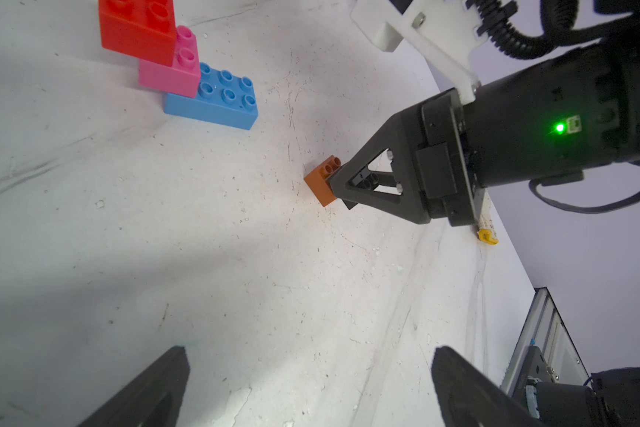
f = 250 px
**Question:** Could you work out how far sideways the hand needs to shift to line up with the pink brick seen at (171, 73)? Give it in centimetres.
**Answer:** 8.3 centimetres to the left.

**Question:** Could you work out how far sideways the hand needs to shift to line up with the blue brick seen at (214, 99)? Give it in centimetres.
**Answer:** 7.1 centimetres to the left.

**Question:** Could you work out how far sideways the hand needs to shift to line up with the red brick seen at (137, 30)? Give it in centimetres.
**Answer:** 8.6 centimetres to the left.

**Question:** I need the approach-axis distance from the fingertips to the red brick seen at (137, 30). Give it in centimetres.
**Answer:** The red brick seen at (137, 30): 8.6 centimetres.

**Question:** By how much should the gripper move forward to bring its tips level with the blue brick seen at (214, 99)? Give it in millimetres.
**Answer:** Roughly 133 millimetres ahead of the tips.

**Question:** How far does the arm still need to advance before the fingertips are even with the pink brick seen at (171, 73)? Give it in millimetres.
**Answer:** 106 millimetres ahead.

